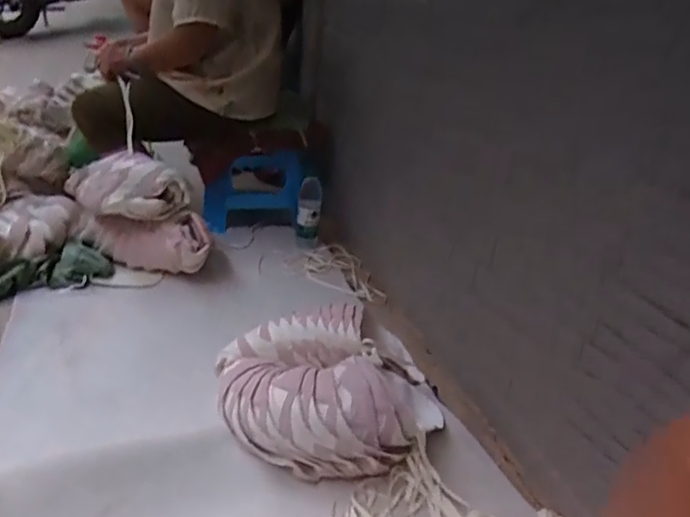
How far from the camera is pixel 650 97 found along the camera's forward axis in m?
0.635

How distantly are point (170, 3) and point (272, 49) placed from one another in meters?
0.284

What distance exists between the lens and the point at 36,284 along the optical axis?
1.414 m

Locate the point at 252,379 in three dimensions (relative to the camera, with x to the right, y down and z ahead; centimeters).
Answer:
(-15.0, 19.6, 92.9)

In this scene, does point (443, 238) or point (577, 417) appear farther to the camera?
point (443, 238)

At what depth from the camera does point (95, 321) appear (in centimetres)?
131.2

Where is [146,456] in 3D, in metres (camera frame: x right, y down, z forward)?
(-0.318, 0.318, 0.922)

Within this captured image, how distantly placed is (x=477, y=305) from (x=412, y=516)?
37.2 centimetres

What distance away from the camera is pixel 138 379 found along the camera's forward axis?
1.161 meters

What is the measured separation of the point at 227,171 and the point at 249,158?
31.7 centimetres

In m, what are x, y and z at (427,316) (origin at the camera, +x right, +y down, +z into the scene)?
(0.181, 0.126, 1.254)

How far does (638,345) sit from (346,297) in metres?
0.842

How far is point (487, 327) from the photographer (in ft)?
3.343

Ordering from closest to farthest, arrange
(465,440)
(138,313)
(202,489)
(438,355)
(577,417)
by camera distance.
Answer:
(577,417), (202,489), (465,440), (438,355), (138,313)

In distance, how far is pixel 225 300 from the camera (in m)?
1.457

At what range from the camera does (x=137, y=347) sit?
124.0 cm

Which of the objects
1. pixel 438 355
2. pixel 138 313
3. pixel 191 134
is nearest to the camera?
pixel 438 355

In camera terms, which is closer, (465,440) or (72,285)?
(465,440)

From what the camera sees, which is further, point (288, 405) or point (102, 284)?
point (102, 284)

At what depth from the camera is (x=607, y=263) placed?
0.728m

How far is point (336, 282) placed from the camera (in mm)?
1505

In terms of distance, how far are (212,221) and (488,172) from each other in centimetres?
109.3

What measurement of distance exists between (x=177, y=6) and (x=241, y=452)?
105.2cm
